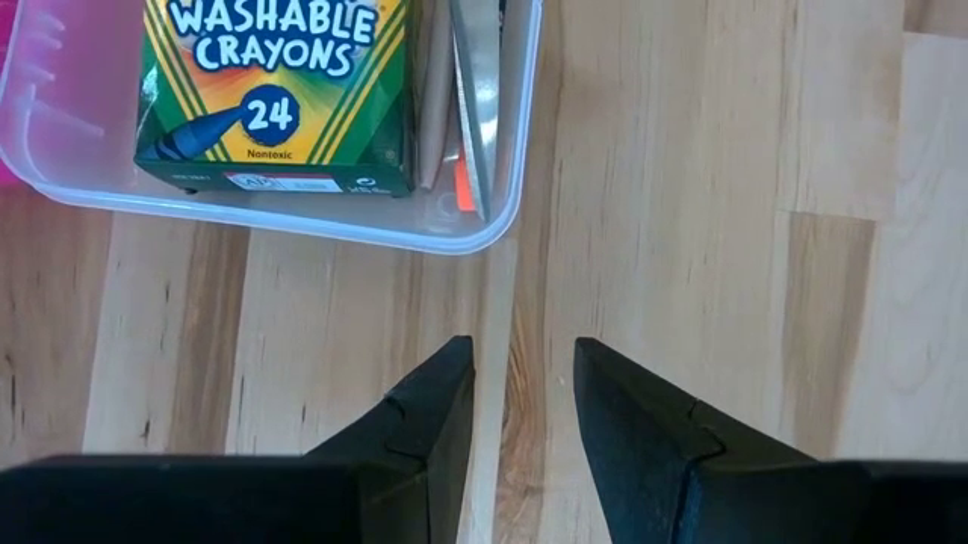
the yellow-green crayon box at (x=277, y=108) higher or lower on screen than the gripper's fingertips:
higher
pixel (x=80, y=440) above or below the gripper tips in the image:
below
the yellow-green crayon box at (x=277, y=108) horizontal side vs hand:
left
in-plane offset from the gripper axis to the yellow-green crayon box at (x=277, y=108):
65 millimeters left; 53 millimeters up
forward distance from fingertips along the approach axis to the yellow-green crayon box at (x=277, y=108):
38 millimeters
